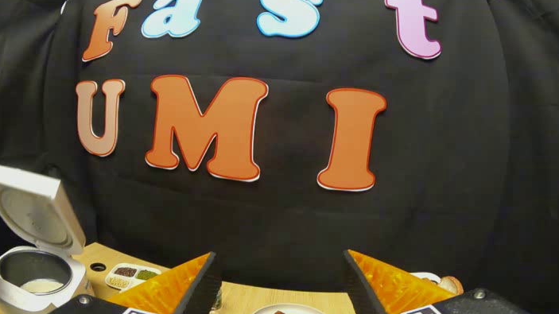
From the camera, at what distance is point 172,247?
0.74 m

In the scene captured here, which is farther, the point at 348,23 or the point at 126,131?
the point at 126,131

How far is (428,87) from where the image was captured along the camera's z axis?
61.5 centimetres

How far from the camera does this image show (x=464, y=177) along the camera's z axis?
2.014 feet

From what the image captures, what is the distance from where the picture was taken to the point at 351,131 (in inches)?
25.41

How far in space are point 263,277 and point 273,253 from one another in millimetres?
106

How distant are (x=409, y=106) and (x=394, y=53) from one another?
0.18m

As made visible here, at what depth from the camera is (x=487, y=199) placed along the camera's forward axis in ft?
1.96

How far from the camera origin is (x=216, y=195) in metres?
0.70

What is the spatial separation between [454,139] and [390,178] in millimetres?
243

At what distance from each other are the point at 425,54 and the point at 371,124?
0.32m

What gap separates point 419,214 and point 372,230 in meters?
0.15

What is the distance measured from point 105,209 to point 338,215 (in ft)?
2.65

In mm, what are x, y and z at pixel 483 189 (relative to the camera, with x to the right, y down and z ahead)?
(637, 129, 602)

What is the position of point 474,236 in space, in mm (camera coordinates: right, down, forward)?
(633, 308, 609)

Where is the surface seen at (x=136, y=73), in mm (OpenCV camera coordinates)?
(-461, -296, 679)

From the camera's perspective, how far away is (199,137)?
68.1 cm

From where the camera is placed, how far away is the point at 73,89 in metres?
0.70

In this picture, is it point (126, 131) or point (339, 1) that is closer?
point (339, 1)

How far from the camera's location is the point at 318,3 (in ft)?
2.04
